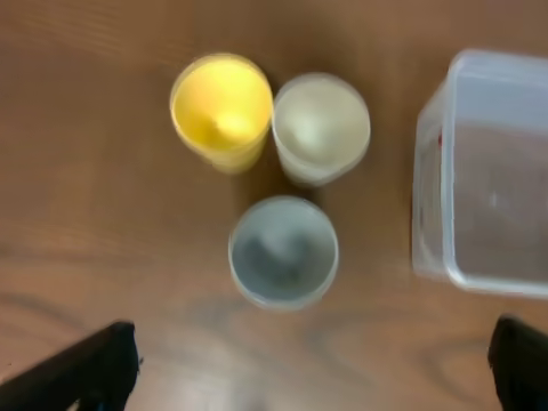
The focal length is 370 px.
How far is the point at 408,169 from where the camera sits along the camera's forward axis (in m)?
0.36

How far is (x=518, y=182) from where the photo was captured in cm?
36.0

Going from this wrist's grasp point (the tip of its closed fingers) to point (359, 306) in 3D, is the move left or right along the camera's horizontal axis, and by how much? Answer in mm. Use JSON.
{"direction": "right", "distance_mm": 72}

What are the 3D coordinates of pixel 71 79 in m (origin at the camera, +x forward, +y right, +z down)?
(0.372, -0.193, -0.121)

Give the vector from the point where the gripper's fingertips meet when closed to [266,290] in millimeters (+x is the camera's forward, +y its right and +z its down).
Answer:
(212, -13, 36)

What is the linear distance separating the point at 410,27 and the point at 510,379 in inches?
15.70

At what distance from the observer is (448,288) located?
1.123ft

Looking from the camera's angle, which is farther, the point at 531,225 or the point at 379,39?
the point at 379,39

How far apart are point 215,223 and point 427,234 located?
0.19 m

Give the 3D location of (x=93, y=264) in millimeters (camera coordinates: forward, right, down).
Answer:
(342, -159, 52)

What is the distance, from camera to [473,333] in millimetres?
335

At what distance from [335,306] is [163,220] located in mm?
176

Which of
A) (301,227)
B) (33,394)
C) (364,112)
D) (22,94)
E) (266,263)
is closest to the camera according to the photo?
(33,394)

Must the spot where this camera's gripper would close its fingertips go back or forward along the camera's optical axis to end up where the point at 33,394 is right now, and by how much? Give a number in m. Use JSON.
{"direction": "back", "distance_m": 0.030}

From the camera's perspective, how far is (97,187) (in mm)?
354

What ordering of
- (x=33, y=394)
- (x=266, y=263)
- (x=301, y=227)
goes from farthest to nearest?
(x=266, y=263)
(x=301, y=227)
(x=33, y=394)

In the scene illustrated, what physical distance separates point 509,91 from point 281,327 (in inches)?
11.29

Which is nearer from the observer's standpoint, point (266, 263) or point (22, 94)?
point (266, 263)

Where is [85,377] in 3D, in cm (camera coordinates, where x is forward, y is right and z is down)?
(7.8, -3.8, 3.5)

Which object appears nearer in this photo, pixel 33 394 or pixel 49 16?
pixel 33 394

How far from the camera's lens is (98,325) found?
333 mm

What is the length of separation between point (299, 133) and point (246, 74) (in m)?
0.06

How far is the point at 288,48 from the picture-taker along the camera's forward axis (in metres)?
0.38

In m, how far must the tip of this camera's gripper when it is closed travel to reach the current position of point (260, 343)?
0.25

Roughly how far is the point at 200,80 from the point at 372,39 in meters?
0.20

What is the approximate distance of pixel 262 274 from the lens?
0.34 m

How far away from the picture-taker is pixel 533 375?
0.235 feet
